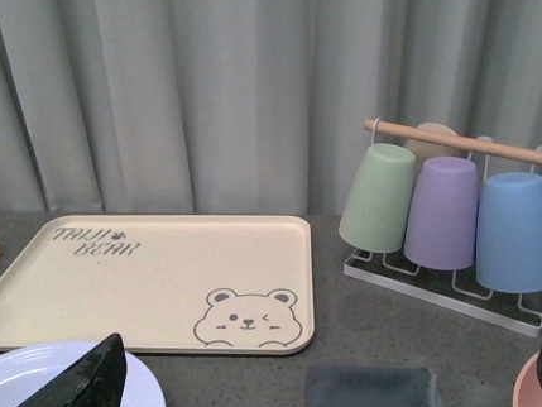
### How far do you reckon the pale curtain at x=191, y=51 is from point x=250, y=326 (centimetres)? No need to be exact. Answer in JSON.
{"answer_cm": 37}

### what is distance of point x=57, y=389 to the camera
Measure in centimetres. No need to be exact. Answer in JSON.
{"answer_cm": 8}

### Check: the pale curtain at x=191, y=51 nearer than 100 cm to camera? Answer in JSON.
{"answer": true}

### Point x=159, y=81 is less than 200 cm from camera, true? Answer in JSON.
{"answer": true}

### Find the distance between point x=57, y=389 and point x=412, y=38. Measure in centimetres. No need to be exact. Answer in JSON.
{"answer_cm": 70}

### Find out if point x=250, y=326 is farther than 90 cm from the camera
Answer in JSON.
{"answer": false}

